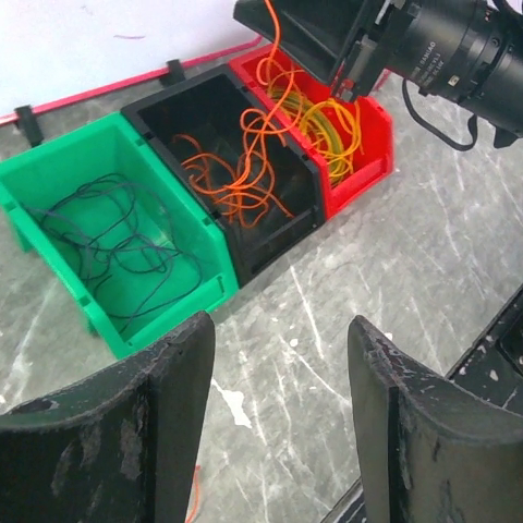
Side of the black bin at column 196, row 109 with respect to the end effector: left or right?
I'd say left.
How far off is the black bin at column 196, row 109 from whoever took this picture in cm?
Roughly 45.9 cm from the viewpoint.
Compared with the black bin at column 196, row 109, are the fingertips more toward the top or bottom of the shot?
The fingertips are nearer the bottom of the shot than the black bin at column 196, row 109.
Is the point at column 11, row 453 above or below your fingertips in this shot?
The point at column 11, row 453 appears below the fingertips in the shot.
